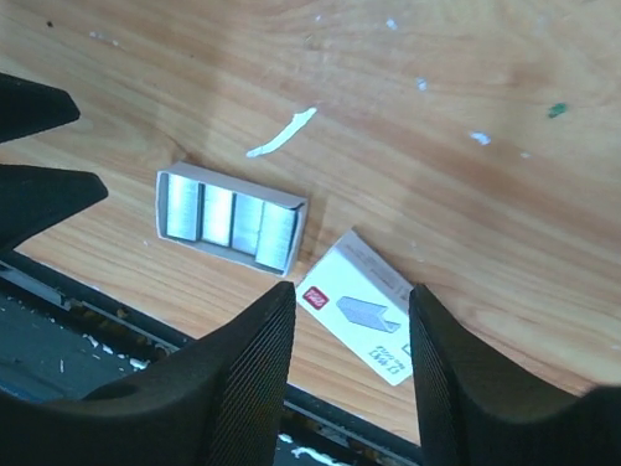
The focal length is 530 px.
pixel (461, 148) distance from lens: 6.9 inches
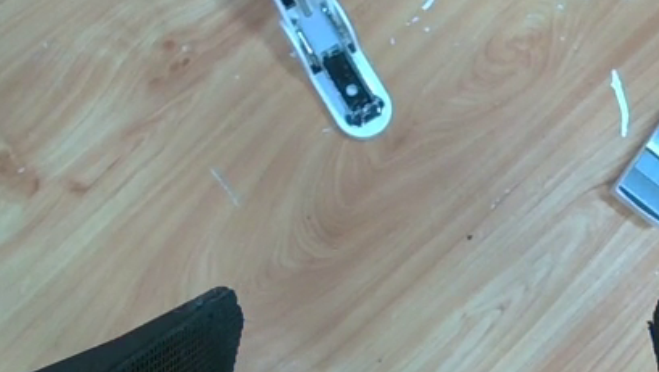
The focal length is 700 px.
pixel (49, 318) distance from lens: 13.2 inches
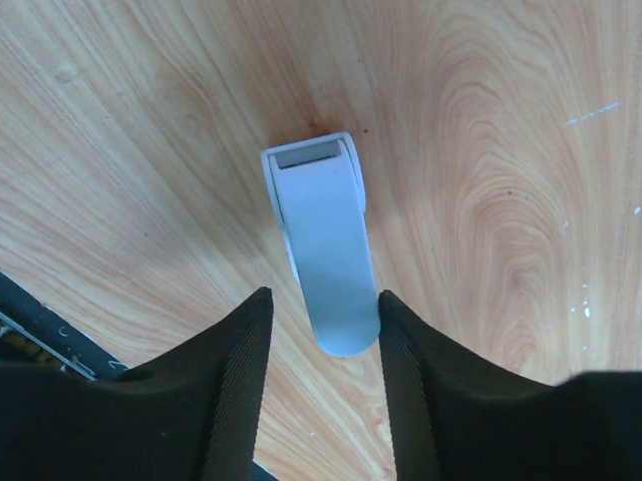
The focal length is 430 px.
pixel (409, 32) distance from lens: 5.1 inches
